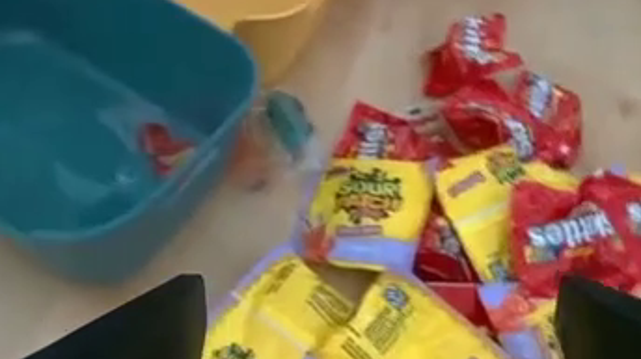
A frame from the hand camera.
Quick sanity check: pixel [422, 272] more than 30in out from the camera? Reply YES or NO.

NO.

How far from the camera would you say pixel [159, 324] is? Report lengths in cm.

Depth: 8.5cm.

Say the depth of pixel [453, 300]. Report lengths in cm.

It's roughly 31.0cm from the lens.

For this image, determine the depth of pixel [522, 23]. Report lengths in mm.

About 510mm from the camera.

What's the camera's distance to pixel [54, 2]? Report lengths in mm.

Roughly 369mm from the viewpoint.

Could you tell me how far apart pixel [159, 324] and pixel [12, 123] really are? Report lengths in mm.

Around 316mm.

